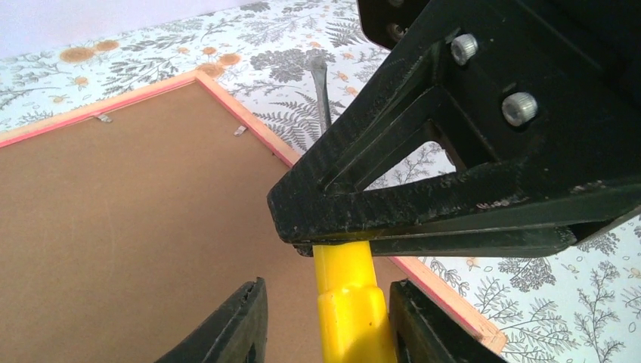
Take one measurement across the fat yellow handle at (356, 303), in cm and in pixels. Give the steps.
Real size ≈ 1.6 cm
Edges: (318, 308), (384, 300)
Apparent size = √((384 - 318)² + (308 - 300)²) = 66 px
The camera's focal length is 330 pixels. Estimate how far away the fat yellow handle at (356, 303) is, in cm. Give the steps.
Depth = focal length · real size / apparent size = 330 · 1.6 / 66 = 8.0 cm
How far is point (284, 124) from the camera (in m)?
0.40
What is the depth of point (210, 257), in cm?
26.2
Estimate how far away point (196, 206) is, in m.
0.29
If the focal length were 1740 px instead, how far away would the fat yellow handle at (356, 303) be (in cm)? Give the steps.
Depth = focal length · real size / apparent size = 1740 · 1.6 / 66 = 42.2 cm
